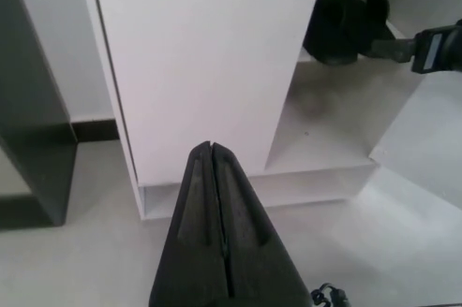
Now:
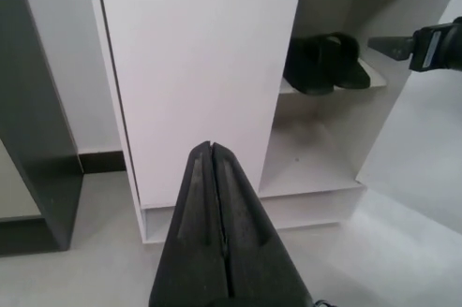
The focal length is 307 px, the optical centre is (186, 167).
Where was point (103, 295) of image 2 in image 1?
[101, 272]
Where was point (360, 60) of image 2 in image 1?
[388, 23]
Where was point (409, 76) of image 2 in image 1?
hidden
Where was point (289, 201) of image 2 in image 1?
[294, 176]
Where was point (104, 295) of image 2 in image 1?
[102, 272]
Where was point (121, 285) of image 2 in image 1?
[119, 262]
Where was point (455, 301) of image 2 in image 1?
[458, 281]
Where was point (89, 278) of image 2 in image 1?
[86, 254]
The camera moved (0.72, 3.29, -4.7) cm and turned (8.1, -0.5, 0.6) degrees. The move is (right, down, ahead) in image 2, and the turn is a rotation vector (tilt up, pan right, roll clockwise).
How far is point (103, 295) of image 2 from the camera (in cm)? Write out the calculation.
Same point in image 1: (101, 272)
Lens distortion: small
Corrected for the turn = (101, 272) rotated by (-8.1, 0.5, -0.6) degrees = (100, 324)
Disparity in y = 324 - 295 = 29 px
Pixels from centre = 324 - 167 = 157 px
Depth = (focal length × move down - pixels from centre × move ahead) / disparity = (307 × 3.29 - 157 × (-4.7)) / 29 = (1010.03 - (-737.9)) / 29 = 1747.93 / 29 = 60.3 cm
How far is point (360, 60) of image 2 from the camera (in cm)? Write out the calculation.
Same point in image 1: (388, 23)
Lens distortion: small
Corrected for the turn = (388, 23) rotated by (-8.1, 0.5, -0.6) degrees = (380, 70)
Disparity in x = 380 - 360 = 20 px
Pixels from centre = 380 - 186 = 194 px
Depth = (focal length × move right - pixels from centre × move ahead) / disparity = (307 × 0.72 - 194 × (-4.7)) / 20 = (221.04 - (-911.8)) / 20 = 1132.84 / 20 = 56.6 cm
